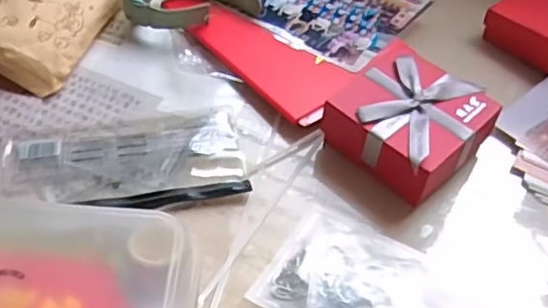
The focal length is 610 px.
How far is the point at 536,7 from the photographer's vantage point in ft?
1.707

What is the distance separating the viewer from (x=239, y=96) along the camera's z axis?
484mm

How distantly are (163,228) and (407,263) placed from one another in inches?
6.44

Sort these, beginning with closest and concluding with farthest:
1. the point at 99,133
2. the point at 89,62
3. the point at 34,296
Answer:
the point at 34,296 < the point at 99,133 < the point at 89,62

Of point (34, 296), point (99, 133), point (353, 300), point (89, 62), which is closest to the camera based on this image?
point (34, 296)

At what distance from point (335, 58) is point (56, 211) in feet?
0.871

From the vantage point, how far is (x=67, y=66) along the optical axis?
492 millimetres

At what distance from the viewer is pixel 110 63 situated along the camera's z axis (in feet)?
1.680

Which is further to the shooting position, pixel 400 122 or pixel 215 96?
pixel 215 96

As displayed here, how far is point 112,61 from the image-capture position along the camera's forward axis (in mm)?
513

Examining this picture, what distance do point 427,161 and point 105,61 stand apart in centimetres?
28.1

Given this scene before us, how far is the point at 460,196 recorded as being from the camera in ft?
1.431

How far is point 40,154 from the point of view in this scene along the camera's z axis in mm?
430

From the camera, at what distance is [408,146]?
1.327ft

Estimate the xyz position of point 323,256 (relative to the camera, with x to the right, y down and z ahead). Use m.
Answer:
(0.032, 0.066, 0.391)

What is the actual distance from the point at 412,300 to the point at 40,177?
0.261 metres

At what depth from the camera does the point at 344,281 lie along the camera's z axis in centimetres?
37.6

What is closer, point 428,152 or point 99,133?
point 428,152

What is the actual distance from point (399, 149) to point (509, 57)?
194 millimetres

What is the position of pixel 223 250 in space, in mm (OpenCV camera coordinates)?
(-33, 63, 395)

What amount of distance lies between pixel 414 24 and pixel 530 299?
265 millimetres

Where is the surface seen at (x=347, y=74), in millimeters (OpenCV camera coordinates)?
(59, -63, 482)

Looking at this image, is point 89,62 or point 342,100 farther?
point 89,62
